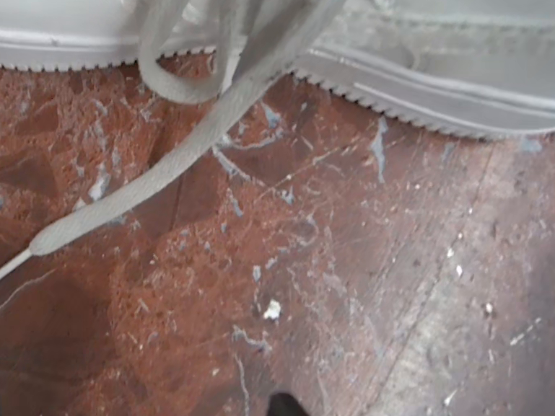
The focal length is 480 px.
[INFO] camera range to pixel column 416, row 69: 14.7 cm
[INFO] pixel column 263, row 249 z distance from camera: 17.9 cm
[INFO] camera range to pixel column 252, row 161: 17.9 cm
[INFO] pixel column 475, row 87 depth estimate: 15.2 cm
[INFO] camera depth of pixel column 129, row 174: 16.6 cm
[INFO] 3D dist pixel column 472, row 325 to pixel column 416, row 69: 9.1 cm
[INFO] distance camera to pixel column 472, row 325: 19.8 cm
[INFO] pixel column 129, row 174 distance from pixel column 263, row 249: 5.3 cm
